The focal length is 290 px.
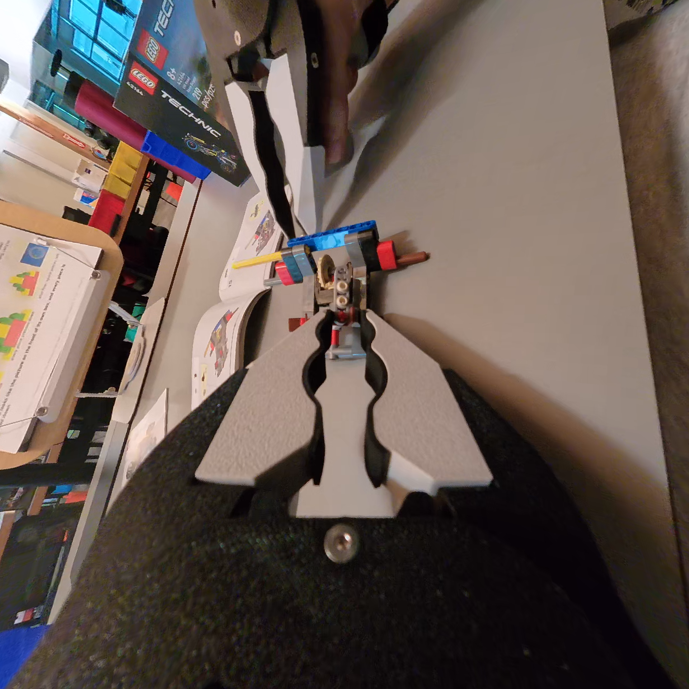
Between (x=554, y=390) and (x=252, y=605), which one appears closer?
(x=252, y=605)

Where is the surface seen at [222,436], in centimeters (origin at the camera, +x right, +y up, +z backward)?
(-3.1, -2.3, -7.3)

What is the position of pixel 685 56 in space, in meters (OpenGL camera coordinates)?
(0.170, 0.143, -0.144)

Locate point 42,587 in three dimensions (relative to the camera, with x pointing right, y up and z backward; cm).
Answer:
(-178.7, -143.9, -170.9)

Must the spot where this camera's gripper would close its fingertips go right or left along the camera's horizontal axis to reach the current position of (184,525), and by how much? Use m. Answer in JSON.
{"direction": "left", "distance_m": 0.031}

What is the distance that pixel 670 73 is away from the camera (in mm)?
148

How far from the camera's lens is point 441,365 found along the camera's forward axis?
13.0 centimetres

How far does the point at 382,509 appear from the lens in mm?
130

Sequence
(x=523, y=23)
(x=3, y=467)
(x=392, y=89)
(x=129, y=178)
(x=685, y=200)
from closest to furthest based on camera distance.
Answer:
(x=685, y=200) < (x=523, y=23) < (x=392, y=89) < (x=3, y=467) < (x=129, y=178)

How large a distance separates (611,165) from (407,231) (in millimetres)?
85

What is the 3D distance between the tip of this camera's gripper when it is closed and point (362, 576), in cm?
11.8

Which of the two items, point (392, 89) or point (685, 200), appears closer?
point (685, 200)

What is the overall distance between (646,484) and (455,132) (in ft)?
0.578

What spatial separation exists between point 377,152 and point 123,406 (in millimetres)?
576

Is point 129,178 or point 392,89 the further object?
point 129,178

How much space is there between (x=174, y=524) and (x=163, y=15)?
37.0 cm

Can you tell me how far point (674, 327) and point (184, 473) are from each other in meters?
0.192

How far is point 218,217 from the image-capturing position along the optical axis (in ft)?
1.422

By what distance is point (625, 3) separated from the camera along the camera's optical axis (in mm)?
407

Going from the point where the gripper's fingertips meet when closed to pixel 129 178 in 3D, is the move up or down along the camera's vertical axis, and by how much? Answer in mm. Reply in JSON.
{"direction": "up", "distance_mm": 910}

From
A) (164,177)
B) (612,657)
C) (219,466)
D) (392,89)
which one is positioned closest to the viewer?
(612,657)

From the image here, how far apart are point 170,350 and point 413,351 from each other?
0.423 meters

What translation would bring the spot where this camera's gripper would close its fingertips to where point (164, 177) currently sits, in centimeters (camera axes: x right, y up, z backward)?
(-110.5, 101.6, -162.6)

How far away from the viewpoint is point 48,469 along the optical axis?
2.201 ft

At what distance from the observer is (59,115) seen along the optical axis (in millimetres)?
4884

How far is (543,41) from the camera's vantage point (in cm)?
13.6

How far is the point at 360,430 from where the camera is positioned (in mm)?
150
